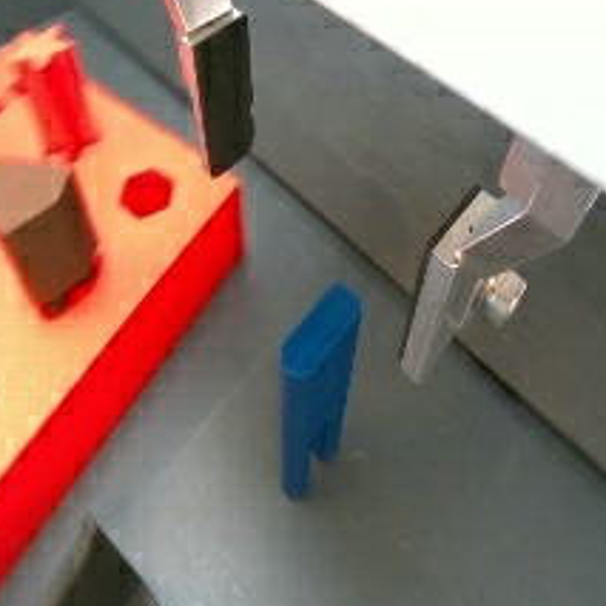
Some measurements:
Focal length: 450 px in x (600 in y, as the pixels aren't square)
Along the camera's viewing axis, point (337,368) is 19 centimetres out.
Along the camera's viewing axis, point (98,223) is 27 centimetres out.
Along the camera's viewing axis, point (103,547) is 17 centimetres out.
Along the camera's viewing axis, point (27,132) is 30 centimetres out.
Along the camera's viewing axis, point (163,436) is 26 centimetres out.
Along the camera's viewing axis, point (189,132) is 39 centimetres out.
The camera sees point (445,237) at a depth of 11 centimetres.
